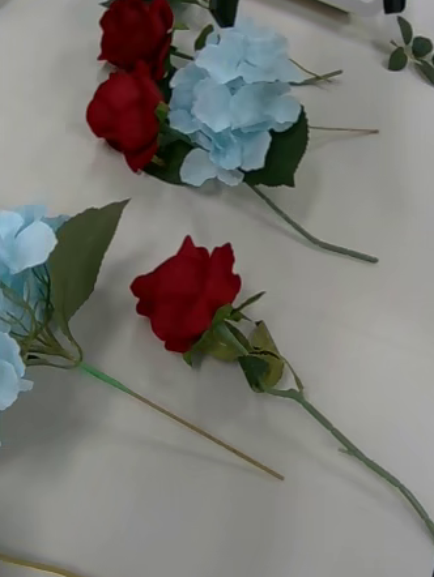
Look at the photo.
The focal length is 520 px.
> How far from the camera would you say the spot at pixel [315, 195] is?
about 54.0 cm
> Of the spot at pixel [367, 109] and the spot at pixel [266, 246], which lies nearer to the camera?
the spot at pixel [266, 246]
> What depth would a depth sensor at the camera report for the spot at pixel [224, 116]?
about 43.6 cm
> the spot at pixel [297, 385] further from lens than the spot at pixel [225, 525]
yes
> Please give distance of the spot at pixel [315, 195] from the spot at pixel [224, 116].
about 15.0 cm
